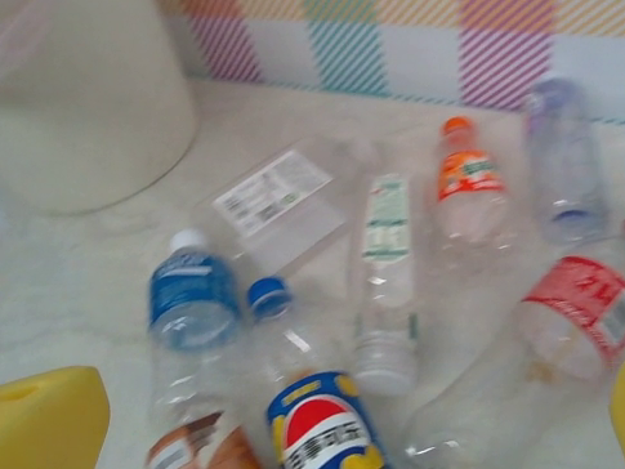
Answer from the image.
Q1. How far must I translate sideways so my jaws align with the blue-capped bottle near column 331, row 456? Round it.
A1. left: 1 cm

Q2. What's the fingertip-to-target distance if the target is the white label near column 288, row 179? Round it.
A2. 34 cm

Q3. Based on the hand-eye camera, up or down to aim at the blue-capped bottle near column 331, row 456?
A3. down

Q4. Distance from the jaw tips to the blue-capped bottle near column 331, row 456 along the approach axis? Round it.
A4. 11 cm

